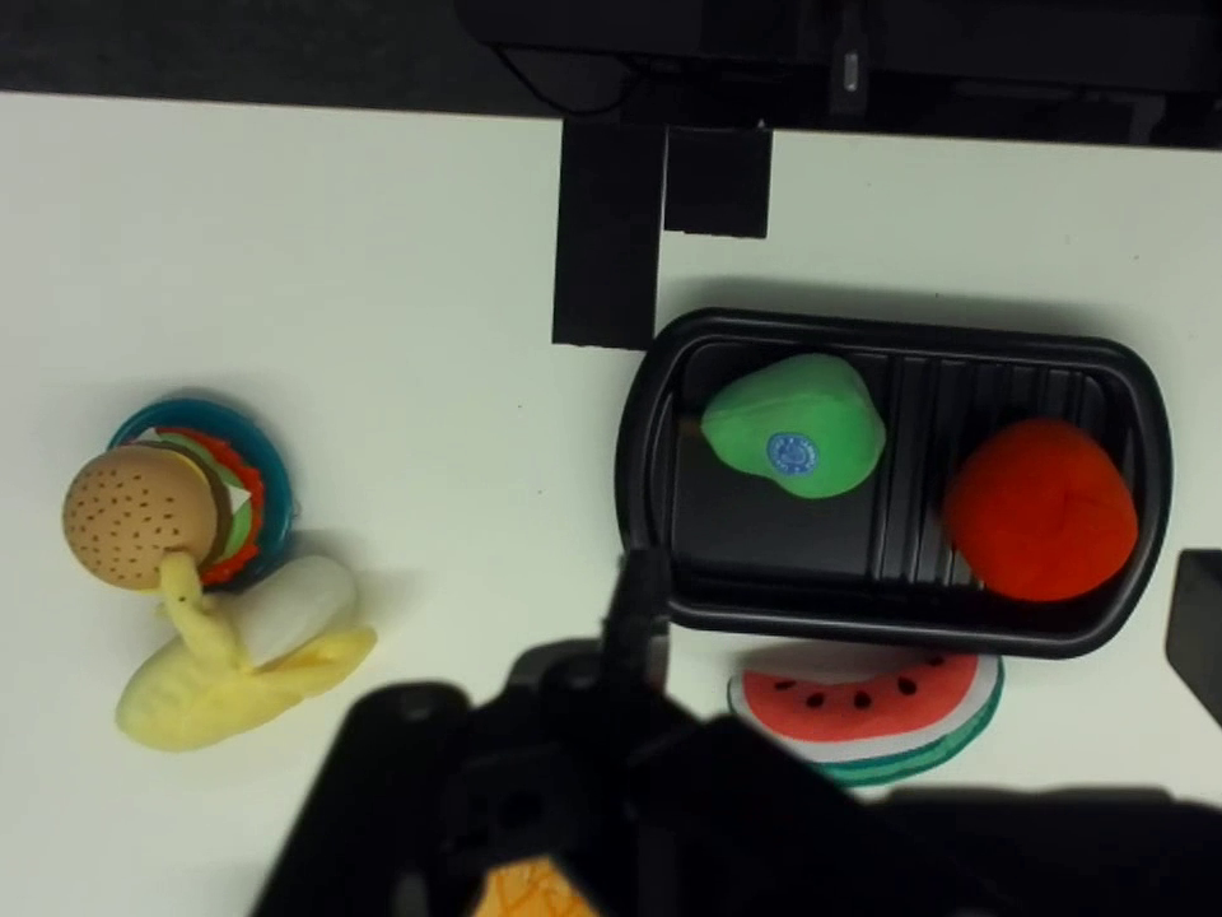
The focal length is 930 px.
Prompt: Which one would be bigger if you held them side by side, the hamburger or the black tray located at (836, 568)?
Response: the black tray

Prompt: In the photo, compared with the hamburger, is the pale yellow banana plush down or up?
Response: down

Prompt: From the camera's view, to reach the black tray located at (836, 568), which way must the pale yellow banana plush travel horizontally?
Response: right

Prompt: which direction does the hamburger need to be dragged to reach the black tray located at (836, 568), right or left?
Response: right

